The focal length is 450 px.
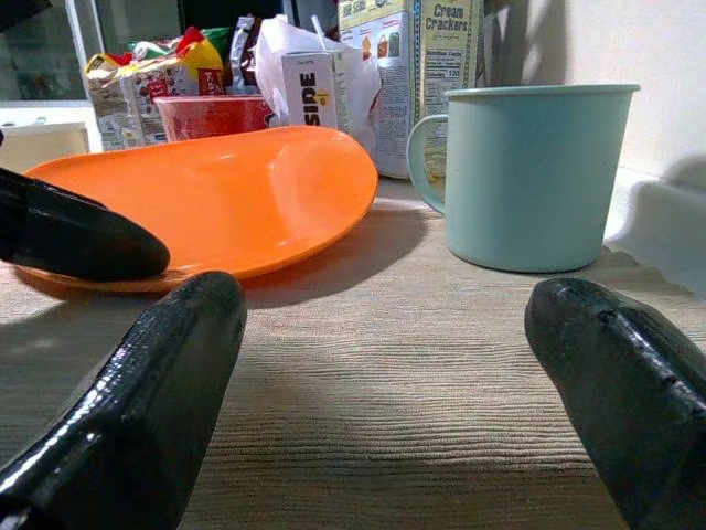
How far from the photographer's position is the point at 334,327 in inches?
6.30

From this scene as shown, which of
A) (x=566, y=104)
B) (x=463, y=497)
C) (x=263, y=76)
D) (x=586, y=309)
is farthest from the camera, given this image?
(x=263, y=76)

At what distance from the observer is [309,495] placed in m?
0.102

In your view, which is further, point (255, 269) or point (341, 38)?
point (341, 38)

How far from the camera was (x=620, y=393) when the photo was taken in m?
0.071

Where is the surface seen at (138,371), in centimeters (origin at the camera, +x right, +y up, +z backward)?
(-3.0, -1.6, -6.3)

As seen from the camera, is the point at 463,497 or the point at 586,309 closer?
the point at 586,309

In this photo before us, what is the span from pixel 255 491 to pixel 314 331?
6.2 cm

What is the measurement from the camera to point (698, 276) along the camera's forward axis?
18.3 centimetres

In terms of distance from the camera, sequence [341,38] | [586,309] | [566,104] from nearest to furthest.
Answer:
[586,309] < [566,104] < [341,38]

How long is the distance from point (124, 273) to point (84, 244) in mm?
19

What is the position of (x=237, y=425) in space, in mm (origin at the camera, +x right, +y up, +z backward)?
(-29, -42, -112)

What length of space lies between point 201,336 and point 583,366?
0.069 meters

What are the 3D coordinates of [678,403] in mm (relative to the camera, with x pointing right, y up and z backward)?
(44, -20, -60)

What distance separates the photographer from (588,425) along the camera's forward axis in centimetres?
8.0

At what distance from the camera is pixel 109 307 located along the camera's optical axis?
17.6 centimetres

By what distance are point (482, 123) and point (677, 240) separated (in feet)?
0.346

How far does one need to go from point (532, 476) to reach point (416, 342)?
0.056 meters

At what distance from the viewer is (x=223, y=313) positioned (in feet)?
0.290

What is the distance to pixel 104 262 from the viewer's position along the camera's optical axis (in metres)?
0.179

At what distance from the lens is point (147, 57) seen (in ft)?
1.874

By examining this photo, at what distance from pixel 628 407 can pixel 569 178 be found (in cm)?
14.0

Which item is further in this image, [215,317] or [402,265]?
[402,265]
